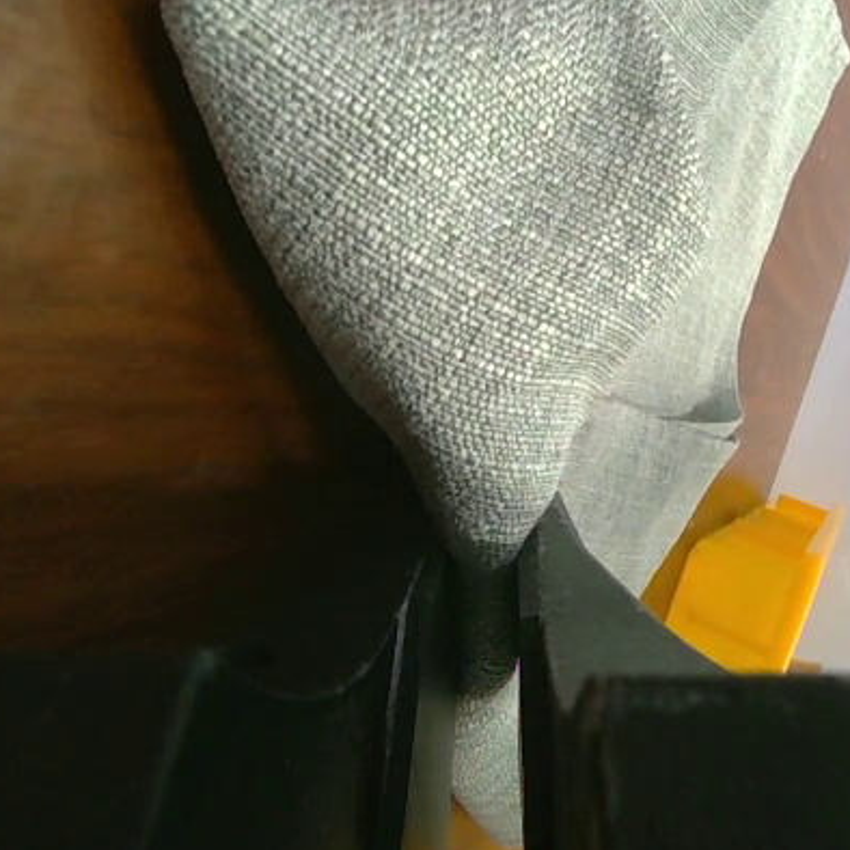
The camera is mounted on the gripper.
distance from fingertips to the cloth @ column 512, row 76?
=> approx. 82 mm
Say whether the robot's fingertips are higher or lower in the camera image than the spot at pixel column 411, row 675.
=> higher
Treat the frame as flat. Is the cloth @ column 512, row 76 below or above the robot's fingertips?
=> above
